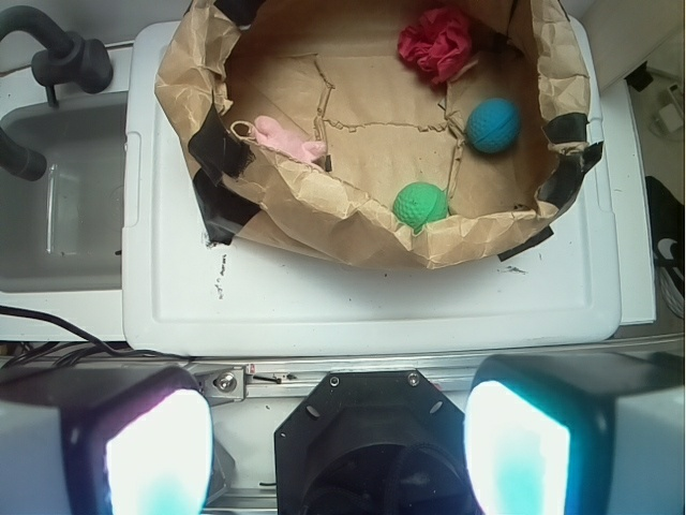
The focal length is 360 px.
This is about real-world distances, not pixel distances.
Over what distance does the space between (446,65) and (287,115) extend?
0.13 meters

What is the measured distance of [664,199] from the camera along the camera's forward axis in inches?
11.63

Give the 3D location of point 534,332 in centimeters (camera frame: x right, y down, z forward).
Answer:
(17.4, 5.8, 28.7)

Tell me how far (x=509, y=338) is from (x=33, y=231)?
43.1cm

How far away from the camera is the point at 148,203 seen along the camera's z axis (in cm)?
29.9

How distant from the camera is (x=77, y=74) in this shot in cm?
29.0

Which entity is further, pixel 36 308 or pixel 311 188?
pixel 36 308

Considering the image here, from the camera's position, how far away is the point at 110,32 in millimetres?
317

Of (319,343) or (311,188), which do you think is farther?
(319,343)

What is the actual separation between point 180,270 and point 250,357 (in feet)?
0.30

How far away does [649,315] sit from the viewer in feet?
0.94

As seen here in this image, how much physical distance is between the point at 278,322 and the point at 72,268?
0.19 m

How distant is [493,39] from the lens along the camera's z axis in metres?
0.26

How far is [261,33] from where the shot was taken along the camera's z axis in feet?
0.97

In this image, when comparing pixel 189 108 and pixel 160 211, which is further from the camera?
pixel 160 211

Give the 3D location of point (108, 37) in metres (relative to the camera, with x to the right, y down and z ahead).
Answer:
(-0.212, -0.220, 0.320)

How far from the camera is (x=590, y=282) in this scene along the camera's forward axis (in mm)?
290

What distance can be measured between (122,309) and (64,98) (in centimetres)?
21.4

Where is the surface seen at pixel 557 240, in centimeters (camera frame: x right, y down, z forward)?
(19.9, -1.9, 29.4)

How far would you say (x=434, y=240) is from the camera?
183mm

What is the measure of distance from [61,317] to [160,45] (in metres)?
0.26
